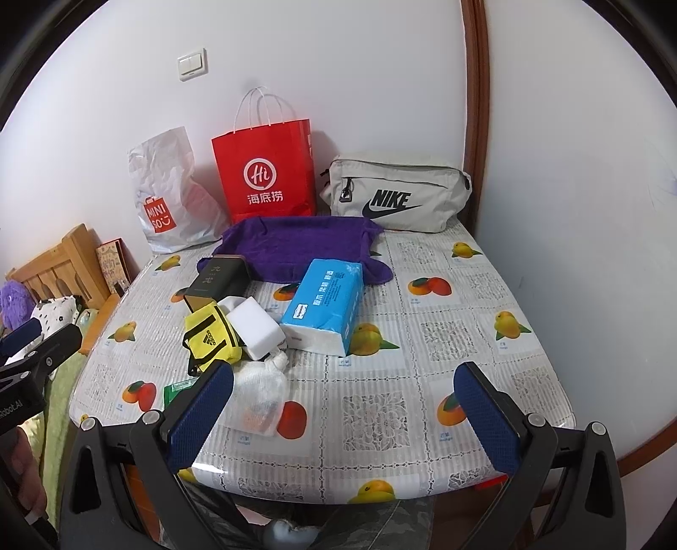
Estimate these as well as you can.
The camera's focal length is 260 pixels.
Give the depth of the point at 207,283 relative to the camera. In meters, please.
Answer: I'd estimate 0.406 meters.
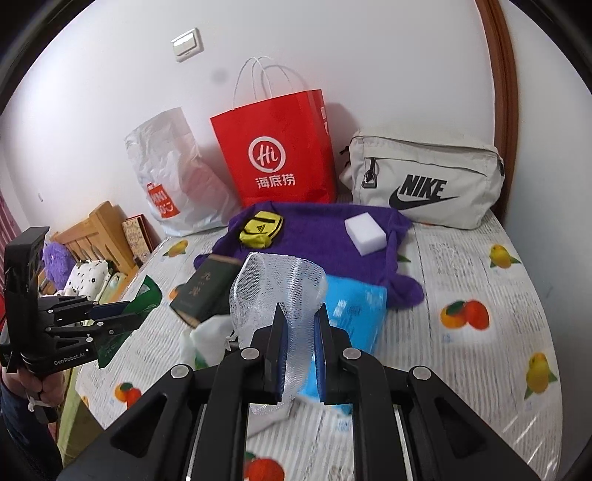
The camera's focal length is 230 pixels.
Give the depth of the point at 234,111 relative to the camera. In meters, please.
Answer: I'd estimate 0.394 meters.
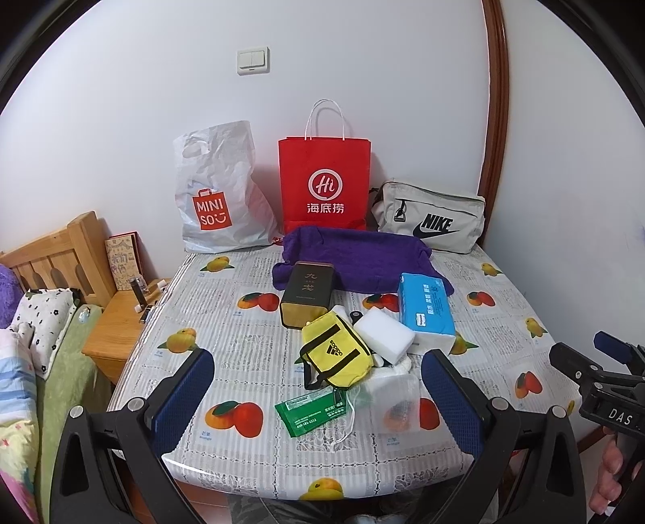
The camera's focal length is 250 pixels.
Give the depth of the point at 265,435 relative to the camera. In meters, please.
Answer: I'd estimate 0.269 meters.
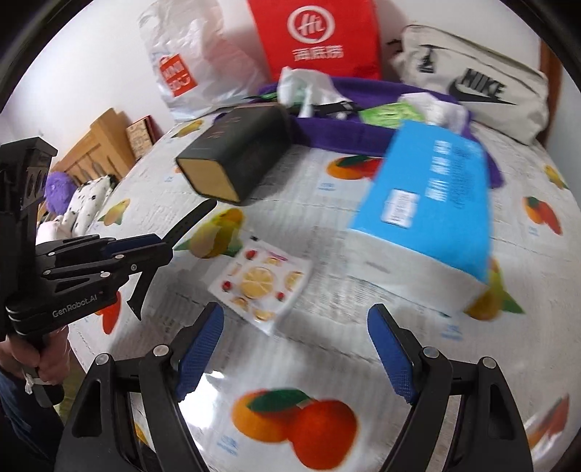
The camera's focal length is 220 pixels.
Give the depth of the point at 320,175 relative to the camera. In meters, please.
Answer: I'd estimate 0.229 meters.
